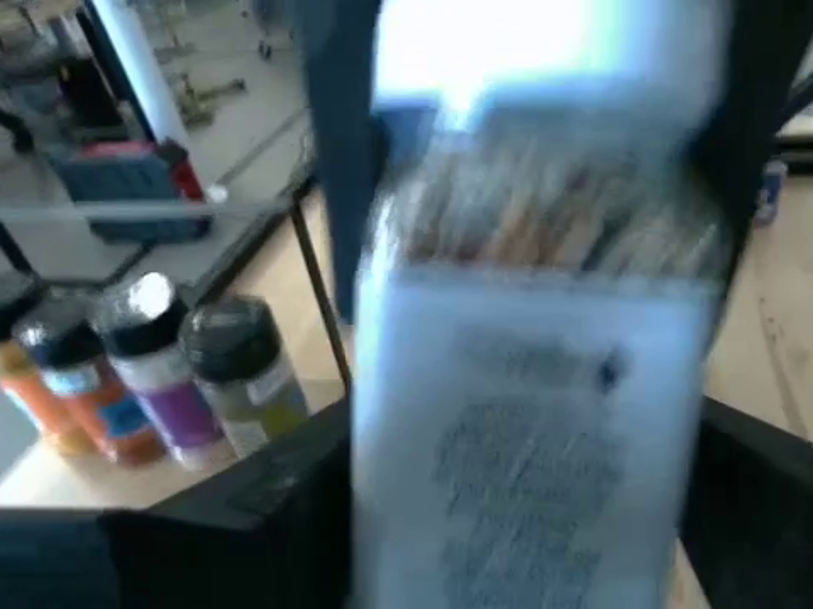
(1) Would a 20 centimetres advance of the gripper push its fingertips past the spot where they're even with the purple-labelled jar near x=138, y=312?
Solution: Yes
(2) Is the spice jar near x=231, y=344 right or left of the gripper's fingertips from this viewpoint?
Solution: Left
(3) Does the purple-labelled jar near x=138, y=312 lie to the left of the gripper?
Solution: Yes
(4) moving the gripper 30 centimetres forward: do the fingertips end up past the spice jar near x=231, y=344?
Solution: Yes
